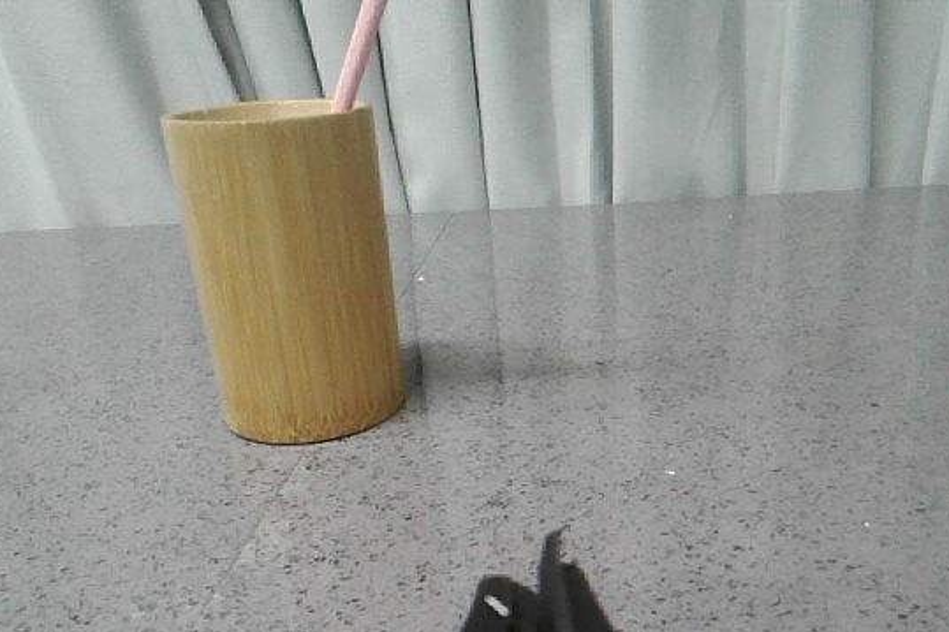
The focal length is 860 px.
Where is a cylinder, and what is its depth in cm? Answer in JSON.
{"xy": [289, 270], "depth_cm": 33.4}
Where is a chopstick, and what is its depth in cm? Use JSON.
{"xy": [360, 53], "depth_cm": 32.5}
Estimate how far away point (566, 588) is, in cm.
10.7
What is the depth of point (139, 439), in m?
0.38
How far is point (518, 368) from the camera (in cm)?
42.8
